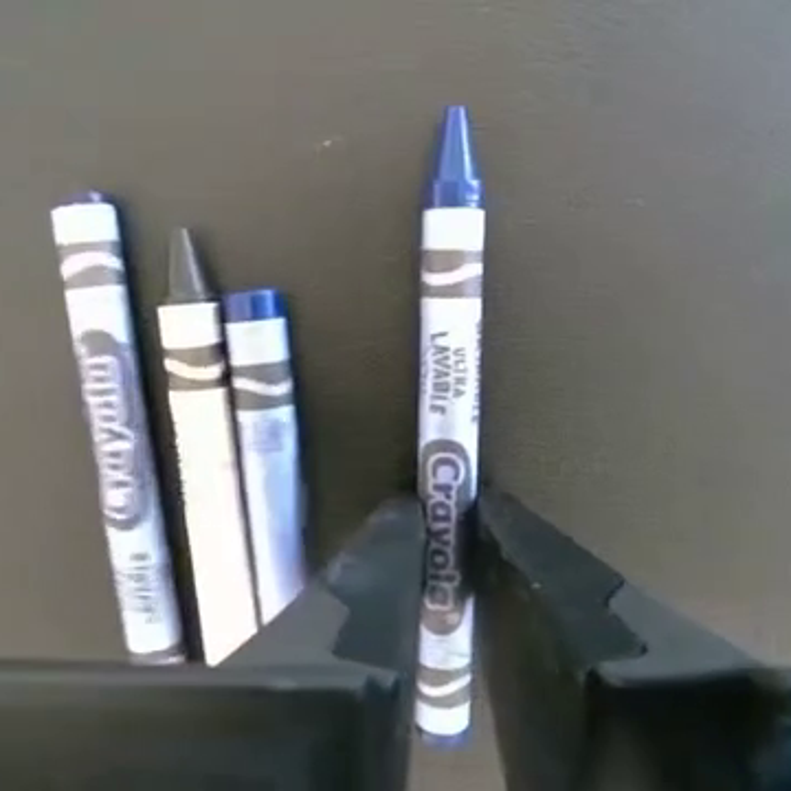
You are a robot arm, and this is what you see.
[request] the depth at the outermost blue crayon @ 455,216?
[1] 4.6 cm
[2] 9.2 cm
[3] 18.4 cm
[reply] [2]
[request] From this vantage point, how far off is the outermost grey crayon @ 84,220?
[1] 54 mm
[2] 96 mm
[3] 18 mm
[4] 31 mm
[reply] [2]
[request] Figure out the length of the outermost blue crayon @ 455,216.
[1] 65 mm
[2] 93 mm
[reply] [2]
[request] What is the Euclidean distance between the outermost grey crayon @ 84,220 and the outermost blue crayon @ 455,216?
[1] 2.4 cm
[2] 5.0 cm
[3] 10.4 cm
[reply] [2]
